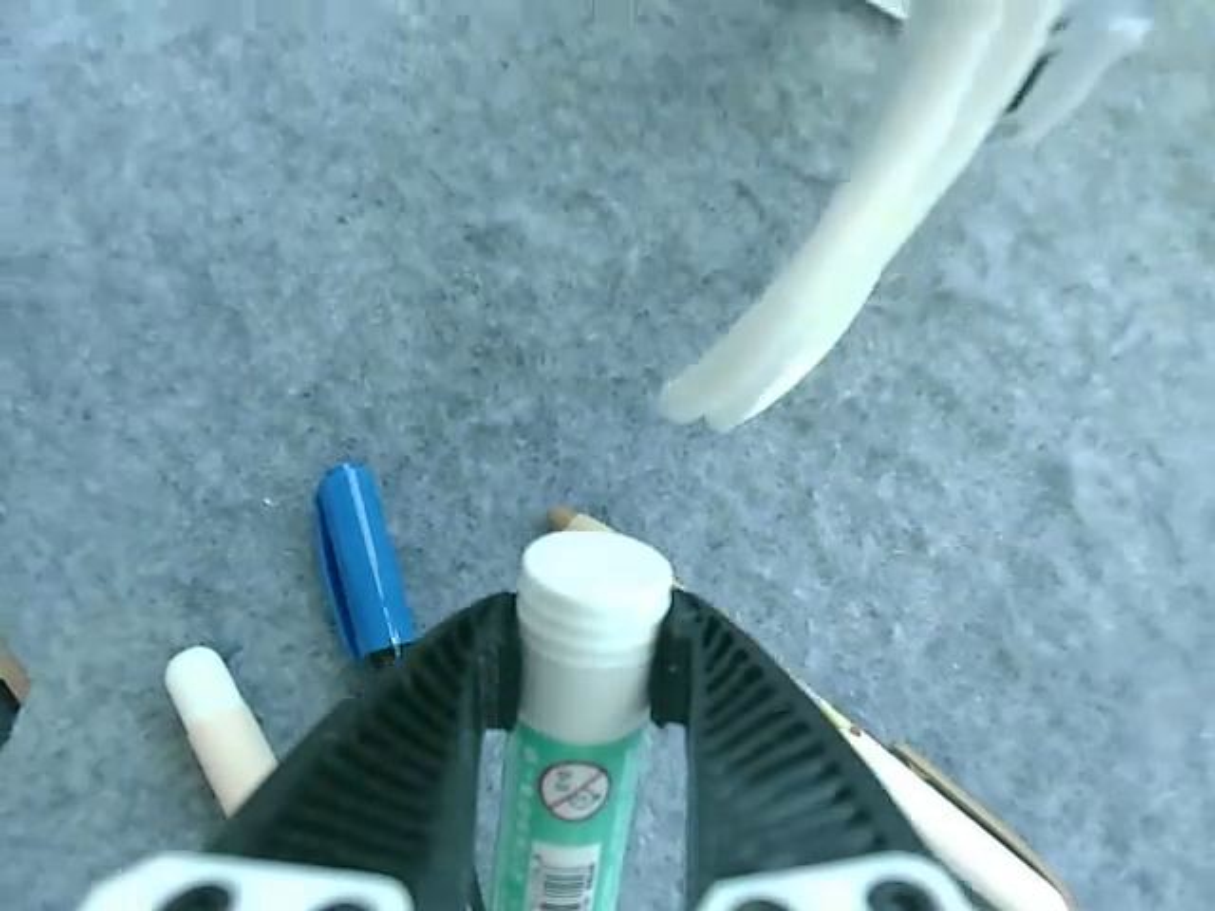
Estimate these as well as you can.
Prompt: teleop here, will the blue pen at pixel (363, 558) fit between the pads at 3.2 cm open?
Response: yes

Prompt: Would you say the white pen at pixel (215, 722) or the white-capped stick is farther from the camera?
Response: Measured from the camera, the farther of the white pen at pixel (215, 722) and the white-capped stick is the white pen.

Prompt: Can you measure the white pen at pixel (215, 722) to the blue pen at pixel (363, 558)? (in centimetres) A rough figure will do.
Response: As the crow flies, the white pen at pixel (215, 722) to the blue pen at pixel (363, 558) is 4 cm.

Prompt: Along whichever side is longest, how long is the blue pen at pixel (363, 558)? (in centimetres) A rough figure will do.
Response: Measured end to end, the blue pen at pixel (363, 558) is approximately 4 cm.

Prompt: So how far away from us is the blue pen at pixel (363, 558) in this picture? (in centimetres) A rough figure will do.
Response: Seen from the camera, the blue pen at pixel (363, 558) lies at a depth of 18 cm.

